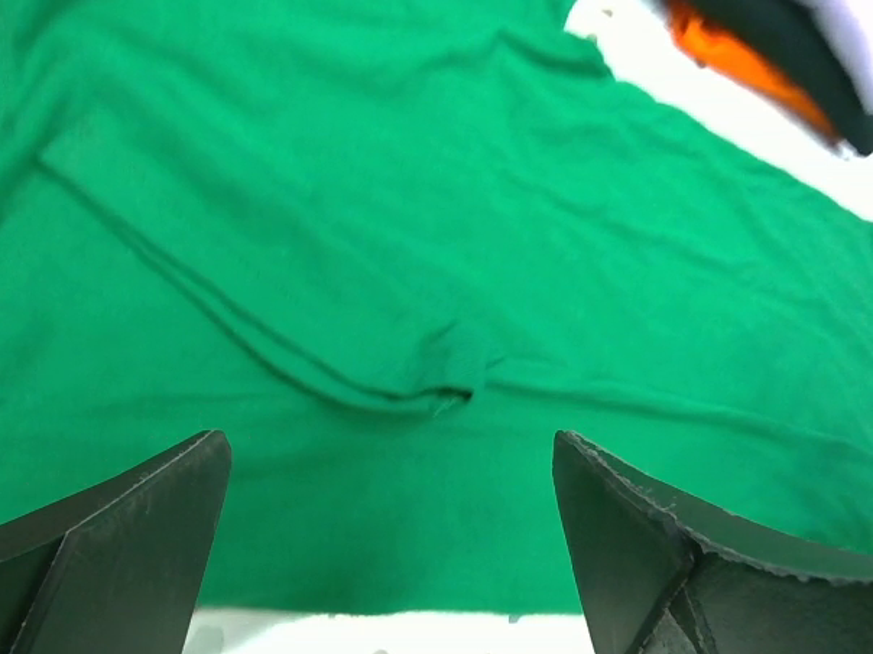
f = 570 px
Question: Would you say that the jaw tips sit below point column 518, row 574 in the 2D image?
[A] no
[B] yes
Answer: A

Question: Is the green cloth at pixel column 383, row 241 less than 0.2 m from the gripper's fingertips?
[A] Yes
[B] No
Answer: A

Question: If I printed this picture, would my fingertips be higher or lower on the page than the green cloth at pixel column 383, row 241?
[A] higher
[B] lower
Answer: B

